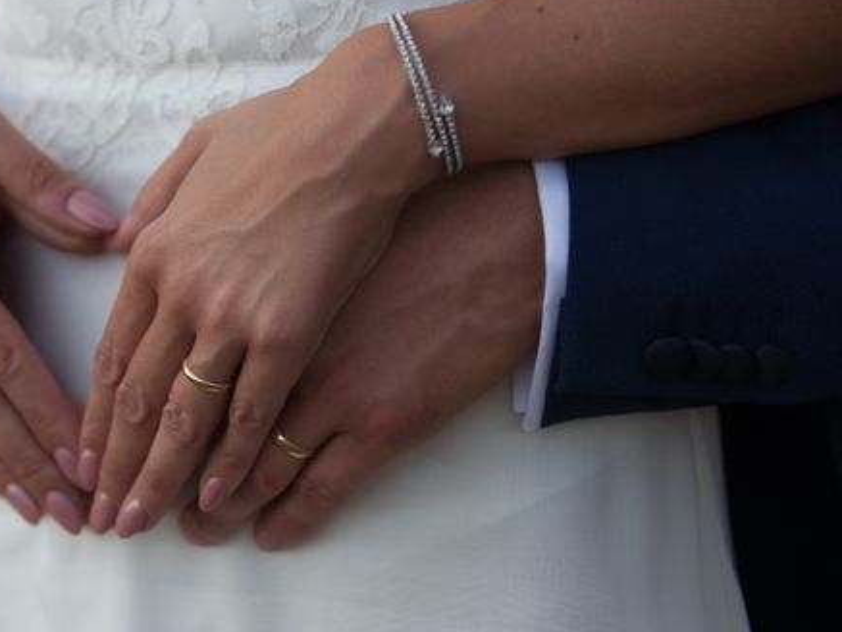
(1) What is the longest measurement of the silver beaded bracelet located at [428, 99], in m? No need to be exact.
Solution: 0.06
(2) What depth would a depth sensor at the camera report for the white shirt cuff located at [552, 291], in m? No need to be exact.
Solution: 0.84
